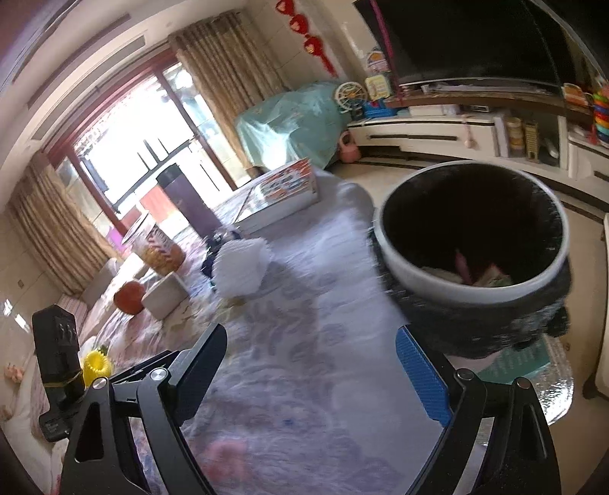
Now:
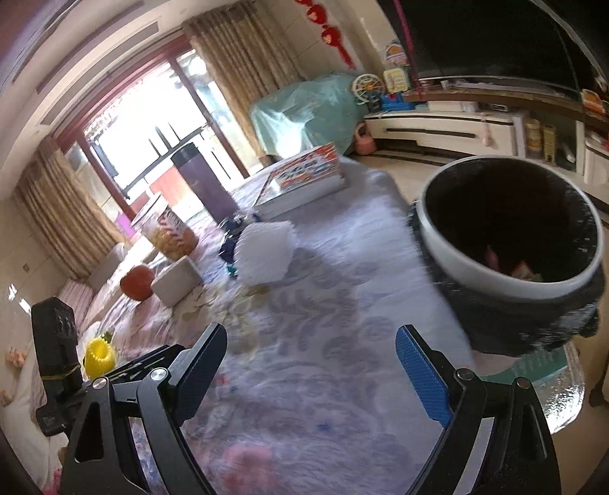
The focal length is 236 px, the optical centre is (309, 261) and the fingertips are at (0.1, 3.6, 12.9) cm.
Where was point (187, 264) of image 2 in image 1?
[174, 279]
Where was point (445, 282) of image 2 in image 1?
[397, 291]
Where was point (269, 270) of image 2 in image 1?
[245, 283]
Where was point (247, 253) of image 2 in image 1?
[224, 269]
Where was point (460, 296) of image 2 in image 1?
[410, 303]
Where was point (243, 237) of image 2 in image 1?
[220, 254]
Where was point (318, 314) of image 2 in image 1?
[284, 322]
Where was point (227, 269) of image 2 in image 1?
[210, 283]
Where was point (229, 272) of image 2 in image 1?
[212, 286]
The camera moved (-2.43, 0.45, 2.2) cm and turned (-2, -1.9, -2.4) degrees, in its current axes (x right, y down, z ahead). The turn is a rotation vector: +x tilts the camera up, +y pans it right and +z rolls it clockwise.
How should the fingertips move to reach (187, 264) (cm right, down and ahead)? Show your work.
Same point in image 1: (174, 279)
Lens distortion: too large to triangulate
Estimated depth ≈ 31.4 cm
Right of the camera ≈ -17.9 cm
Down from the camera ≈ 0.4 cm
Offset = (right, down, depth) - fingertips = (-17.9, 0.4, 31.4) - (0.1, 3.6, 12.9) = (-18.0, -3.2, 18.5) cm
Between the fingers? no
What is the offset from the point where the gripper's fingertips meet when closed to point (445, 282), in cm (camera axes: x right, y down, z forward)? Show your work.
Same point in image 1: (397, 291)
Lens distortion: too large to triangulate
Estimated depth ≈ 14.3 cm
Right of the camera ≈ 9.5 cm
Down from the camera ≈ 1.5 cm
Offset = (right, down, depth) - fingertips = (9.5, 1.5, 14.3) - (0.1, 3.6, 12.9) = (9.4, -2.1, 1.4) cm
Between the fingers? no
